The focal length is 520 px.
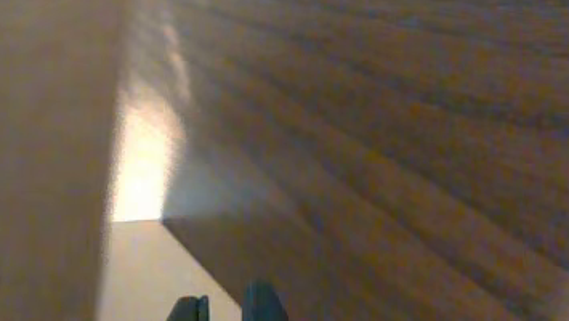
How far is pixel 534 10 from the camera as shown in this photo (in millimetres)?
112

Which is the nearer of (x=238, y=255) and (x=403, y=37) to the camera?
(x=403, y=37)

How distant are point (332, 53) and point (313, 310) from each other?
0.081 meters

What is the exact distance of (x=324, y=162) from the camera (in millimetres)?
164

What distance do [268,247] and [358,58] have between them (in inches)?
3.02

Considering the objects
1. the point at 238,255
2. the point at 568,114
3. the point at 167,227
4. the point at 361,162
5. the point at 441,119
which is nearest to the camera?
the point at 568,114

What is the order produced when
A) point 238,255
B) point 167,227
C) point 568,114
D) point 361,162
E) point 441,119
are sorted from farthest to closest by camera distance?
point 167,227 → point 238,255 → point 361,162 → point 441,119 → point 568,114

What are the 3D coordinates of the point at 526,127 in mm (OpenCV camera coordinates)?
(49, -7, 114)

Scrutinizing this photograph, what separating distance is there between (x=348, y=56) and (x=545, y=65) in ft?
0.182

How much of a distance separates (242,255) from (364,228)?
0.221 feet

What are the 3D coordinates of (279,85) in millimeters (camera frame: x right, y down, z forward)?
(-2, -26, 181)

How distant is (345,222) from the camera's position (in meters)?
0.158

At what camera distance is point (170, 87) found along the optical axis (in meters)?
0.253

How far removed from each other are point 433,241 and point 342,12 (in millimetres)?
69

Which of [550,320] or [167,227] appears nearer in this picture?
[550,320]

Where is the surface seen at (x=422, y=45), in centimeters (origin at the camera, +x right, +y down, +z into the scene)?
(3.3, -2.8, 13.3)

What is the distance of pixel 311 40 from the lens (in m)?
0.167

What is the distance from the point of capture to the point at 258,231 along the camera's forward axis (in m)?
0.194

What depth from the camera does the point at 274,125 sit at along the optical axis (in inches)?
7.26

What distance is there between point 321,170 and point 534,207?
0.214ft

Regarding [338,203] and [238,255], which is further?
[238,255]

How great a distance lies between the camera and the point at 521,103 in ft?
0.377

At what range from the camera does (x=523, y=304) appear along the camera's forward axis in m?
0.117
